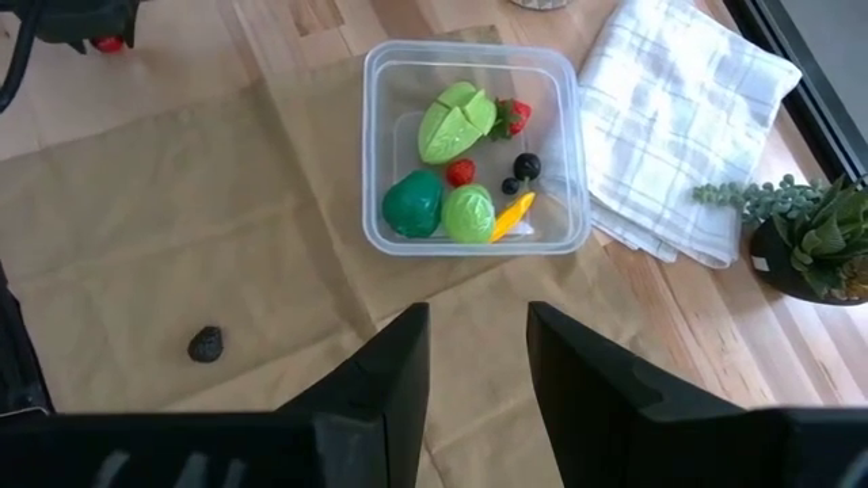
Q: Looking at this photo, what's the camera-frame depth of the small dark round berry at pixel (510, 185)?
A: about 0.388 meters
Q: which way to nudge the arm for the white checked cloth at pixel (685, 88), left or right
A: right
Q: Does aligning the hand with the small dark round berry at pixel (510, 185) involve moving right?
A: yes
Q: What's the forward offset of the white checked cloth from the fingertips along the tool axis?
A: about 0.365 meters
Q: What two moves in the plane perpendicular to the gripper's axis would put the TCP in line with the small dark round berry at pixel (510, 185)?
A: 0.049 meters right, then 0.031 meters down
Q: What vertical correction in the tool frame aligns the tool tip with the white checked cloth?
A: 0.049 meters up
